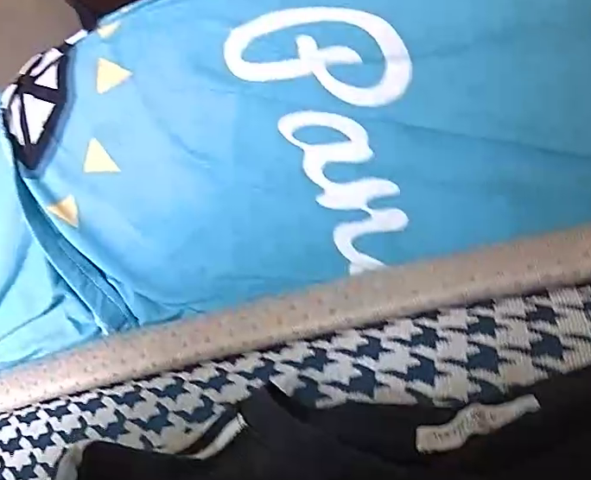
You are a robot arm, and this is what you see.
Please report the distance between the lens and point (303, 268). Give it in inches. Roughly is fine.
13in

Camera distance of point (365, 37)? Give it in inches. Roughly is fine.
11in

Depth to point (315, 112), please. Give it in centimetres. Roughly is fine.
30cm

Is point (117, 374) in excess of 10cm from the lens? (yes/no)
yes

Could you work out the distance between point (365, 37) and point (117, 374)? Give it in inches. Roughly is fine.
8in

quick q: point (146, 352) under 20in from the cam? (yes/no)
yes

